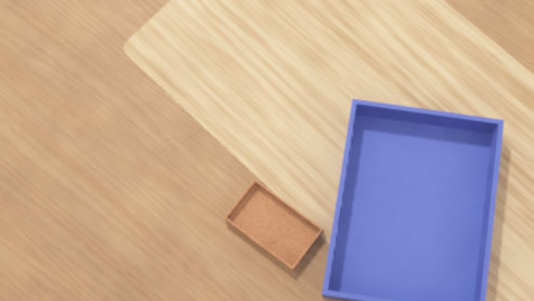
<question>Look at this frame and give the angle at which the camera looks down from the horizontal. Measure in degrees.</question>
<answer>Around 72°.</answer>
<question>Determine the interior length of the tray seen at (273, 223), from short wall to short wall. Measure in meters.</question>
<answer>Around 0.07 m.</answer>
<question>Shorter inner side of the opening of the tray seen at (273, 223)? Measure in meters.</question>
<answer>Around 0.04 m.</answer>
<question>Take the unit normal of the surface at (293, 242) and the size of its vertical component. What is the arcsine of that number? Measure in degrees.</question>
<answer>Around 90°.</answer>
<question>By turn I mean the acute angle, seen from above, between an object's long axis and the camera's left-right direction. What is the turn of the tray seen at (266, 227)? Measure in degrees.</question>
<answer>Around 38°.</answer>
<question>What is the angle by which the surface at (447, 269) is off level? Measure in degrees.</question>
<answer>Around 0°.</answer>
